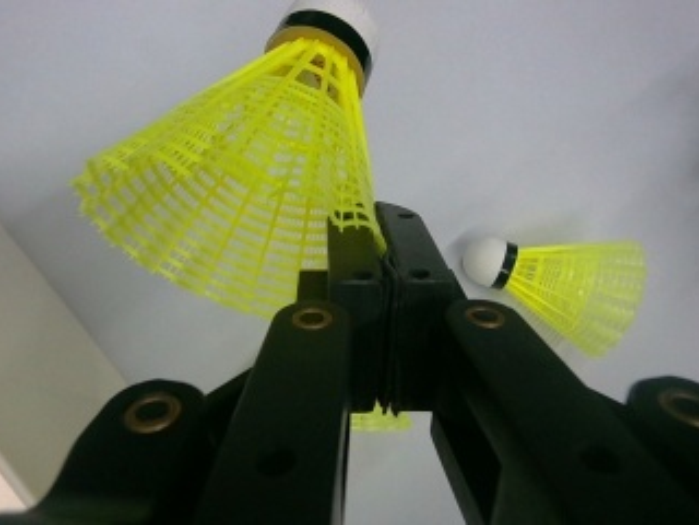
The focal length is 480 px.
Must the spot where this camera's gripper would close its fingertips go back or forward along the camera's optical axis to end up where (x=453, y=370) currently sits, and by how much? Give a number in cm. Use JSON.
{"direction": "back", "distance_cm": 3.6}

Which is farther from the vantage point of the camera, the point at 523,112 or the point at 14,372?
the point at 523,112

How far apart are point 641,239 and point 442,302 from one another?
0.280 meters

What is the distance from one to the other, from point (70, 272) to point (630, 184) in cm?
33.2

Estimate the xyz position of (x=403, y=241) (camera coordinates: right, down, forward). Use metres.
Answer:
(0.011, -0.004, 0.100)

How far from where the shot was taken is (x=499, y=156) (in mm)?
290

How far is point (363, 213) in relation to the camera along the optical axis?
0.104 metres

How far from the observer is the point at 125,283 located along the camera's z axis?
227 millimetres

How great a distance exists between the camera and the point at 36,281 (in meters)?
0.198

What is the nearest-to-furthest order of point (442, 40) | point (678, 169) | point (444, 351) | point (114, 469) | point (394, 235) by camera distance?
point (114, 469) → point (444, 351) → point (394, 235) → point (442, 40) → point (678, 169)

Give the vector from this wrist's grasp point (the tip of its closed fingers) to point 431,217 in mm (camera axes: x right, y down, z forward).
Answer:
(40, -28, 161)

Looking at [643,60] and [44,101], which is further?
[643,60]

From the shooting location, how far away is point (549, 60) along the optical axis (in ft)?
1.017

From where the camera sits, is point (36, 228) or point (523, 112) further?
point (523, 112)

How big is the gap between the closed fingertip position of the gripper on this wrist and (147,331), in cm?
15.8

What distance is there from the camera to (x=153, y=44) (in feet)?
0.815

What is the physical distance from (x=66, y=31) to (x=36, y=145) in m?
0.063

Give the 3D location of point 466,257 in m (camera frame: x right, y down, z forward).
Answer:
(0.064, -0.003, 0.263)

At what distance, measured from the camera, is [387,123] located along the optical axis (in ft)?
0.898

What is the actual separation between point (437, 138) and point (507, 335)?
225mm

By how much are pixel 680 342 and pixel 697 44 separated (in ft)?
0.703

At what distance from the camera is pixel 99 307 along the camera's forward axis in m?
0.223

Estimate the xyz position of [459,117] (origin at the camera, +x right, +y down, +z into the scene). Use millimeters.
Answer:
(66, -88, 287)

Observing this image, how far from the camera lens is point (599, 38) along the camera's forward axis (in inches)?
12.73

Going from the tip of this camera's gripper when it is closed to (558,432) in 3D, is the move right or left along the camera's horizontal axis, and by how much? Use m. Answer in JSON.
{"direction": "right", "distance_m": 0.017}

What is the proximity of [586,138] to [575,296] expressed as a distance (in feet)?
0.408

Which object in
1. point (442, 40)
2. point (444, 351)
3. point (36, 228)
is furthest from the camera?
point (442, 40)
